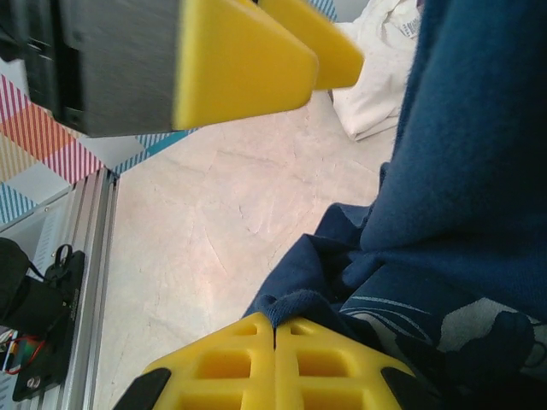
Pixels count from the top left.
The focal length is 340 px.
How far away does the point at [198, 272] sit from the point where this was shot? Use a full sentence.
Measured from the camera, the point at [198, 272] is 39.8 cm away.
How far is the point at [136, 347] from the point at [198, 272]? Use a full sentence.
distance from the point at [136, 347] to the point at [198, 272] is roughly 10.4 cm
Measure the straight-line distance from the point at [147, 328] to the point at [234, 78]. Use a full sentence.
The distance from the point at [147, 328] to the point at [234, 78] is 36.6 cm.
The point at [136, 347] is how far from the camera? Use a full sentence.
Seen from the camera, the point at [136, 347] lies at a depth of 37.0 cm.
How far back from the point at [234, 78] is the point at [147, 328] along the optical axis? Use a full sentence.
The extra depth of the point at [147, 328] over the point at [234, 78] is 29.6 cm.
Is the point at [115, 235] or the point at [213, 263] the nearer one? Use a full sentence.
Comparing the point at [115, 235] with the point at [213, 263], the nearer to the camera is the point at [213, 263].
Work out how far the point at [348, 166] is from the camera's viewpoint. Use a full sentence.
The point at [348, 166] is at a depth of 39.9 cm.
